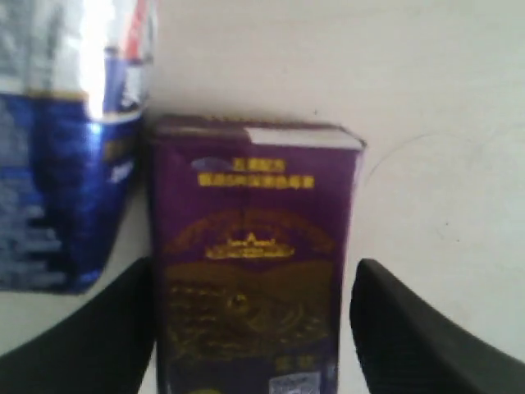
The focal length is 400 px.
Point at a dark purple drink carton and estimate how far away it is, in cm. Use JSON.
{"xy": [255, 189], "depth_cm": 8.5}
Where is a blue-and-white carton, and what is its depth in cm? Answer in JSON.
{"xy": [66, 164], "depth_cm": 6.7}
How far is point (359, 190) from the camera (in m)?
0.13
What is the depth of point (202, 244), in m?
0.09
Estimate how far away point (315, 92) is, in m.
0.12
